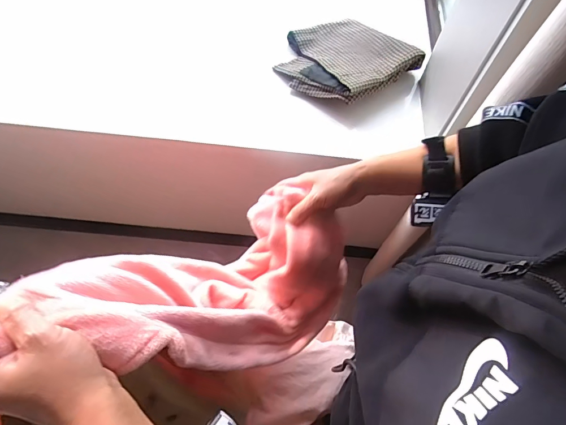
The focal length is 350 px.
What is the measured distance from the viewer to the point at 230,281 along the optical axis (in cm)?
54.2

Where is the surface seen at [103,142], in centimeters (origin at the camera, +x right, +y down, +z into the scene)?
(-40.9, -16.0, 85.4)

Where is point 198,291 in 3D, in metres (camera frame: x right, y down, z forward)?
(-0.114, 0.108, 0.500)

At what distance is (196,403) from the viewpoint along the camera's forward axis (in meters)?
0.445

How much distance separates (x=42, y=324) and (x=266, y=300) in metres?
0.301

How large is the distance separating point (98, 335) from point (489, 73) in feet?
2.097

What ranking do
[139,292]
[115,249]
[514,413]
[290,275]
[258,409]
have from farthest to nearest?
[115,249]
[258,409]
[290,275]
[139,292]
[514,413]

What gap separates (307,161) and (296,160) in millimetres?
27

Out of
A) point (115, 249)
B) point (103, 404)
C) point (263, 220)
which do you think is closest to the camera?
point (103, 404)

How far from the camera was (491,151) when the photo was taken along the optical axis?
36.4 cm

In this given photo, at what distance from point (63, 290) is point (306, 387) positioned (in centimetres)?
44.2

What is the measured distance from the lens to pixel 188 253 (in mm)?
1438

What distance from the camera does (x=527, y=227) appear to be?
0.198m

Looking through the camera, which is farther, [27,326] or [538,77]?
[538,77]

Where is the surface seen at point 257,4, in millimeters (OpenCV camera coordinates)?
(-111, -952, 1624)

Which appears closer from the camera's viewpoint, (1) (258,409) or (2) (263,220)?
(2) (263,220)

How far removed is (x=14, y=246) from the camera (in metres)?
1.383

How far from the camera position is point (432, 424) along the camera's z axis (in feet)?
0.580

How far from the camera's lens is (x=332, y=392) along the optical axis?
619 millimetres

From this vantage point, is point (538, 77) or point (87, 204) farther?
point (87, 204)

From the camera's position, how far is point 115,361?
0.977 ft

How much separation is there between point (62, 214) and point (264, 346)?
110.4 centimetres

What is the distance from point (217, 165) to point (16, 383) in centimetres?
71.5
